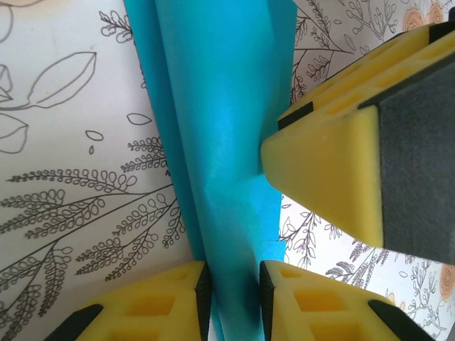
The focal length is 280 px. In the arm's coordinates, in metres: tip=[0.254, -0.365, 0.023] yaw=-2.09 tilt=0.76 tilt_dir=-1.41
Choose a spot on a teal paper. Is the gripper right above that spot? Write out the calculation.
Teal paper: pixel (240, 216)
Where the gripper would land: (235, 272)
Gap right in the picture ≈ -0.001 m
Gap up in the picture ≈ 0.019 m
Picture right, in the arm's axes = (cos(yaw), sin(yaw)) = (cos(-2.09), sin(-2.09)) = (-0.496, -0.868)
Picture up, in the arm's axes = (-sin(yaw), cos(yaw)) = (0.868, -0.496)
Move = gap right · picture right + gap up · picture up = -0.001 · (-0.496, -0.868) + 0.019 · (0.868, -0.496) = (0.017, -0.009) m
New position = tip + move = (0.254, -0.365) + (0.017, -0.009) = (0.271, -0.374) m
Distance to move = √(0.017² + (-0.009)²) = 0.019 m
Lined up (within 0.02 m)? 0.019 < 0.02, so yes
